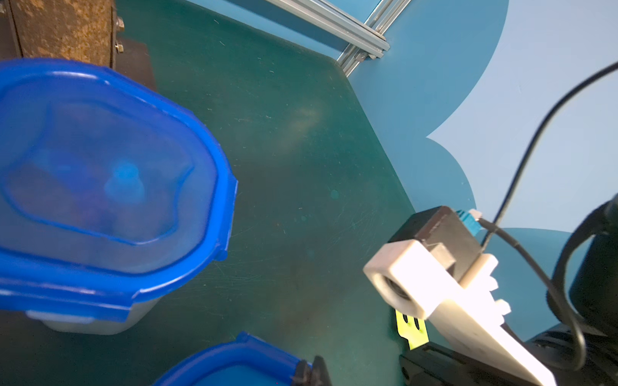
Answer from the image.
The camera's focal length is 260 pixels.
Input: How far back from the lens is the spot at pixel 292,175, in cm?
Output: Estimated at 34.5 cm.
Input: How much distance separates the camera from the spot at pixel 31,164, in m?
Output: Approximately 0.076 m.
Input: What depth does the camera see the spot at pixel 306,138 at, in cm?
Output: Estimated at 40.0 cm.
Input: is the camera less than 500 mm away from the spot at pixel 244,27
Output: yes
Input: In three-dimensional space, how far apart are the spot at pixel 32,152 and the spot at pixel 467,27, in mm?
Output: About 605 mm, straight-line.
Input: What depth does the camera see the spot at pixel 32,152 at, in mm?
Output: Roughly 78 mm.
